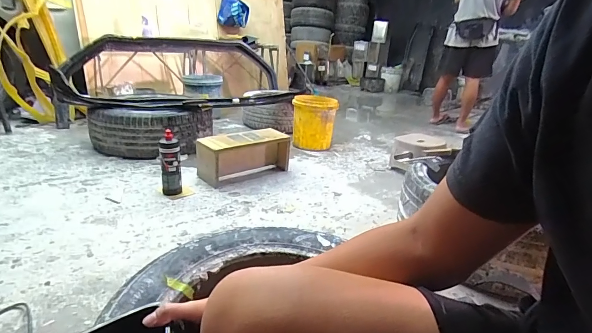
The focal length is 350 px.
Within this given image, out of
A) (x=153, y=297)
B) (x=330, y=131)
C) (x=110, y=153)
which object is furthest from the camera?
(x=330, y=131)

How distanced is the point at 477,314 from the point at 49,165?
196.3 cm

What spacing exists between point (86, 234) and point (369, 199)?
1.129m

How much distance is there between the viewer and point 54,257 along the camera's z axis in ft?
3.490

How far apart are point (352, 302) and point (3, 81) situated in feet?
9.304

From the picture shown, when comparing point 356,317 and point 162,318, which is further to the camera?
point 162,318

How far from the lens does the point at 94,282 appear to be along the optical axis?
97.2cm

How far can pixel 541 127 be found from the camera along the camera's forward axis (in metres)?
0.238

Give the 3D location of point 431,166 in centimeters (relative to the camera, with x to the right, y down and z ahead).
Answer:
(51.6, 0.1, 134.1)

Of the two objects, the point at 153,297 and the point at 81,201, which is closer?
the point at 153,297

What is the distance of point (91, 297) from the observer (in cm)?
91.8

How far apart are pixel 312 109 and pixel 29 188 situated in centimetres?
146.3

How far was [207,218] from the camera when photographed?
1.349m

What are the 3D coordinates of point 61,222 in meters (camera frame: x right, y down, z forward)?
(-0.830, 0.200, 1.246)

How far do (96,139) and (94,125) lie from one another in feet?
0.339

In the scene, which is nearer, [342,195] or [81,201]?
[81,201]

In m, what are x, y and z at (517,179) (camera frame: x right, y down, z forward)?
(0.167, 0.010, 0.264)

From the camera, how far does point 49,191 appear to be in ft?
4.804

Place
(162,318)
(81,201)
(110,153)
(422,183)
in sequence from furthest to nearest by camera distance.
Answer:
(110,153), (81,201), (422,183), (162,318)

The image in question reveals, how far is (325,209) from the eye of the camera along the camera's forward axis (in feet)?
4.878

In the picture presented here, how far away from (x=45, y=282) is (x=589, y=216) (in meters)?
1.171

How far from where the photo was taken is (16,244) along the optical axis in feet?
3.621

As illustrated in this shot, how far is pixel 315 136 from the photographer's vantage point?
7.316ft
